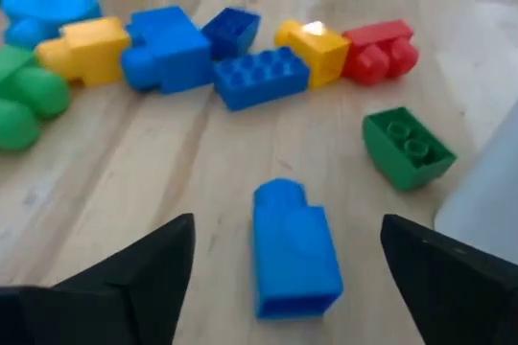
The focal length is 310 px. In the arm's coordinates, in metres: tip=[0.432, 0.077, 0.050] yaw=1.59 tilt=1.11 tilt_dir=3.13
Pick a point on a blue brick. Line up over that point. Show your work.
Blue brick: at (294, 251)
Spot straight below the gripper: (285, 254)
Offset right in the picture ≈ 0.004 m
Offset up in the picture ≈ 0.001 m
Picture right, in the arm's axes = (cos(yaw), sin(yaw)) = (cos(1.59), sin(1.59)) = (-0.019, 1.000)
Picture up, in the arm's axes = (-sin(yaw), cos(yaw)) = (-1.000, -0.019)
Move = offset right * picture right + offset up * picture up = 0.004 * (-0.019, 1.000) + 0.001 * (-1.000, -0.019) = (-0.001, 0.004) m
Goal = tip + move = (0.432, 0.077) + (-0.001, 0.004) = (0.431, 0.081) m
Length of the move = sqrt((-0.001)^2 + 0.004^2) = 0.004 m
Lined up already (within 0.02 m)? 0.004 < 0.02, so yes
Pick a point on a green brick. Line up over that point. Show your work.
Green brick: at (407, 145)
Spot straight below the gripper: (285, 254)
Offset right in the picture ≈ 0.075 m
Offset up in the picture ≈ 0.075 m
Picture right, in the arm's axes = (cos(yaw), sin(yaw)) = (cos(1.59), sin(1.59)) = (-0.019, 1.000)
Picture up, in the arm's axes = (-sin(yaw), cos(yaw)) = (-1.000, -0.019)
Move = offset right * picture right + offset up * picture up = 0.075 * (-0.019, 1.000) + 0.075 * (-1.000, -0.019) = (-0.076, 0.074) m
Goal = tip + move = (0.432, 0.077) + (-0.076, 0.074) = (0.356, 0.151) m
Length of the move = sqrt((-0.076)^2 + 0.074^2) = 0.106 m
Lined up already (within 0.02 m)? 0.106 >= 0.02, so no
